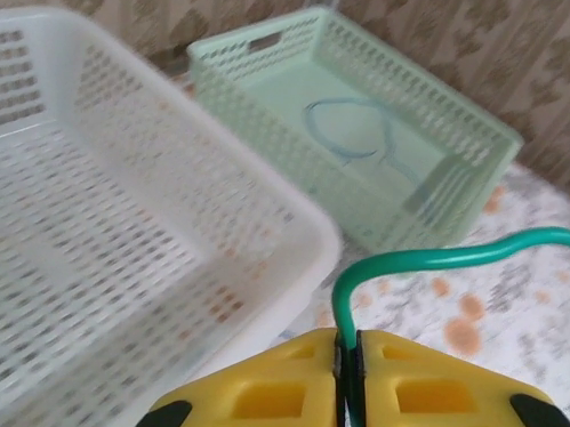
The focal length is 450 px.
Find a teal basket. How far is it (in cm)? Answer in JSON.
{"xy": [385, 145], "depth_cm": 59.6}
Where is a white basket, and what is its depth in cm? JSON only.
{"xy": [144, 251], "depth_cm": 37.5}
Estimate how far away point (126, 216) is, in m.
0.390
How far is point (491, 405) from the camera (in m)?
0.062
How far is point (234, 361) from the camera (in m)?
0.240
